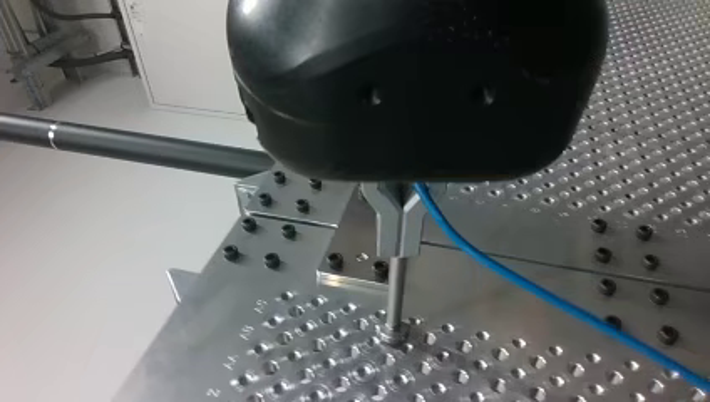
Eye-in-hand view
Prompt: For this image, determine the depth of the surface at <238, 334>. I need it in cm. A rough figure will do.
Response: 30 cm or so.

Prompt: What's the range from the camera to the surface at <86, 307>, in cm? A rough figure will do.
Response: Depth: 124 cm.

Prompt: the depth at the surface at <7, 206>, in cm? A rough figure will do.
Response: 153 cm from the camera.

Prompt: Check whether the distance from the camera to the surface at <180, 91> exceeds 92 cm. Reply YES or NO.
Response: YES

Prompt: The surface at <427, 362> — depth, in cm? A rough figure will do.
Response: Depth: 28 cm.

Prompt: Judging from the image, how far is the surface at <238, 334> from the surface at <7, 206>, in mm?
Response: ~1580 mm

